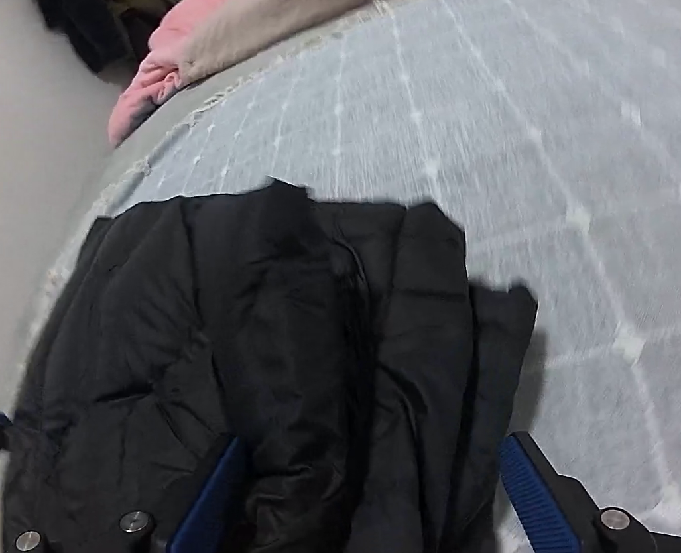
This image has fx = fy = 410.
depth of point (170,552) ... 5.9 centimetres.
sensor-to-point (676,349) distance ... 11.6 centimetres.
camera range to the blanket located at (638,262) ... 14.3 centimetres.
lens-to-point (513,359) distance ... 12.8 centimetres.
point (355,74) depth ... 38.8 centimetres.
